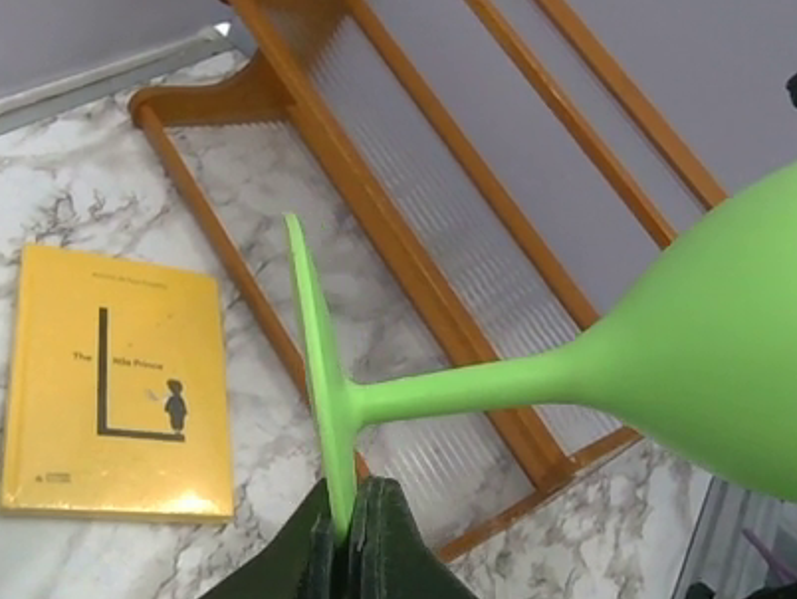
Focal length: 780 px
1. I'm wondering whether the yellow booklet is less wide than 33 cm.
yes
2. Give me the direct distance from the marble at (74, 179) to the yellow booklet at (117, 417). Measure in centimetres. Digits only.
23.8
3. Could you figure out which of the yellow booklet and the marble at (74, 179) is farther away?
marble
